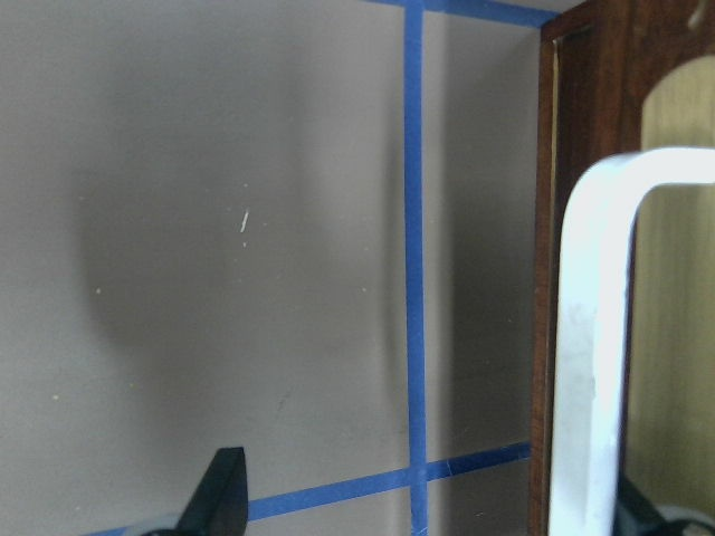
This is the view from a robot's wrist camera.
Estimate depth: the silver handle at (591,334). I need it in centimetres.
13.1

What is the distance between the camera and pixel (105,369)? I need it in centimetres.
21.7

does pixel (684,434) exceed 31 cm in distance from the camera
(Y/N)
N

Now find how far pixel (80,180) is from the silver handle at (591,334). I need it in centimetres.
19.4

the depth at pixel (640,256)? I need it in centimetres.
15.5

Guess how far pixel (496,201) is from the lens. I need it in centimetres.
28.2

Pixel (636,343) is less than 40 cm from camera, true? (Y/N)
Y

